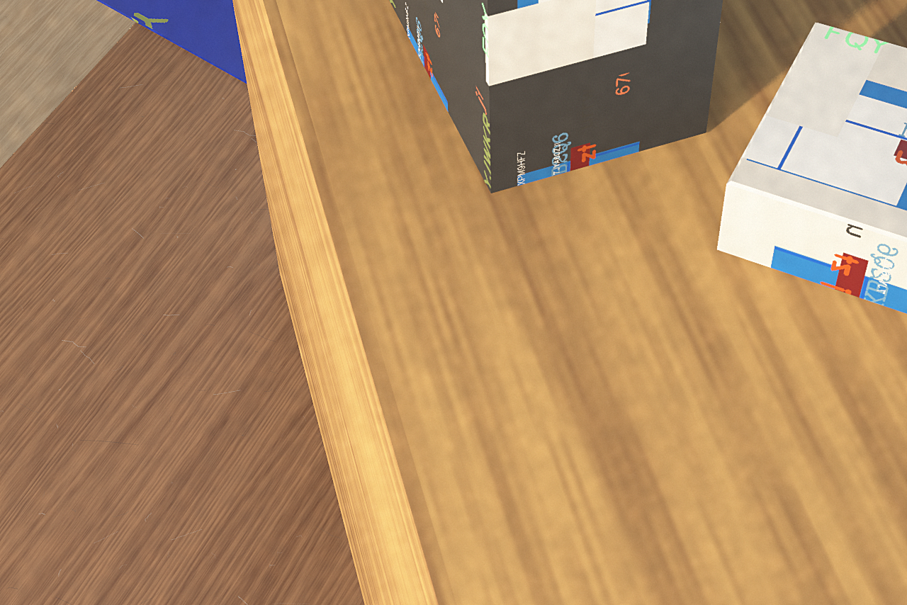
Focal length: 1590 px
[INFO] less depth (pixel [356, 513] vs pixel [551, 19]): Pixel [551, 19]
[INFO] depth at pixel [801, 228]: 41 cm
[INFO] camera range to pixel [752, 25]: 49 cm
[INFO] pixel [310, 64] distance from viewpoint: 48 cm
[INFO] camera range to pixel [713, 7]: 42 cm
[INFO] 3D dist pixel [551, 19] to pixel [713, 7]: 5 cm
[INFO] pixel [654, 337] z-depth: 41 cm
